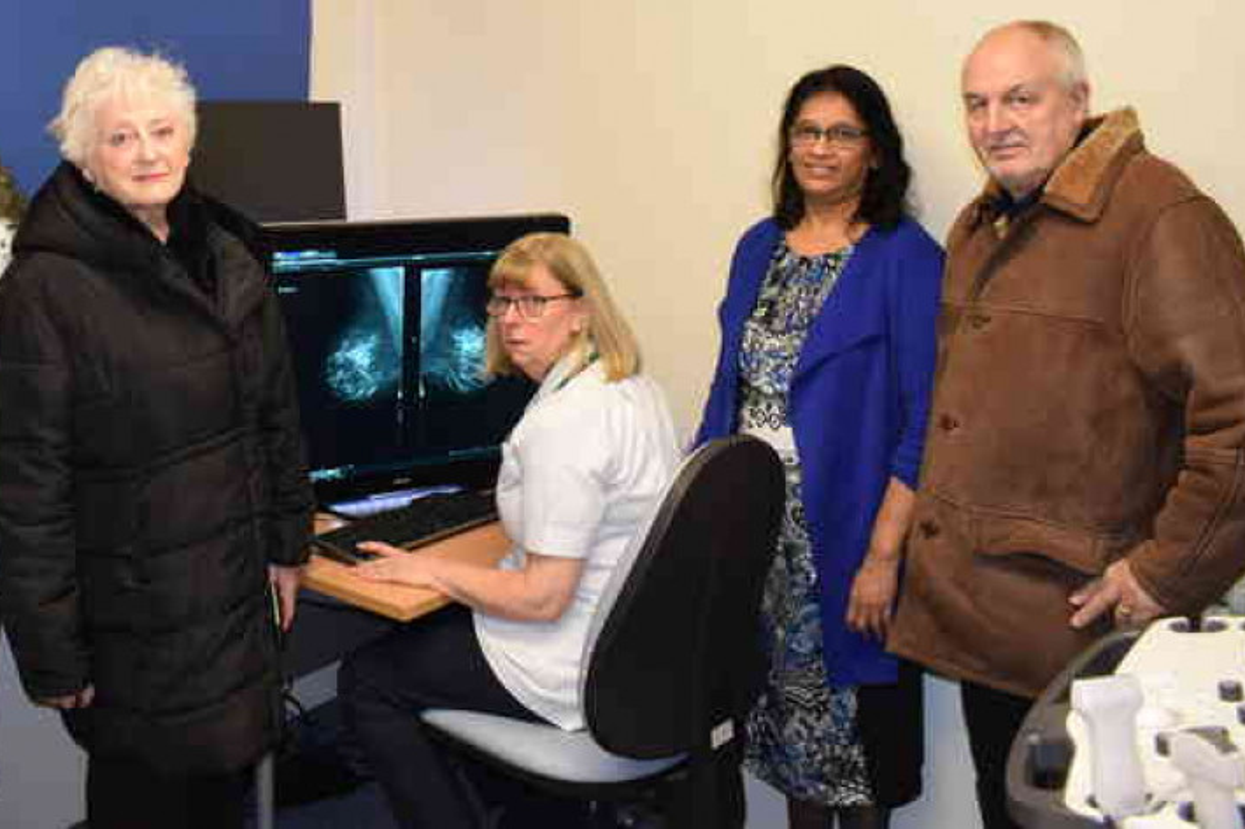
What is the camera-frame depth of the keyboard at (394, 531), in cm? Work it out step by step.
Edges: (314, 553), (496, 499)
Actual size across the line of sight ≈ 32.9 cm
Size in the image = sqrt((496 - 314)^2 + (553 - 499)^2) = 190 px
Focal length ≈ 1430 px
Depth = focal length * actual size / size in the image = 1430 * 32.9 / 190 = 247.6 cm
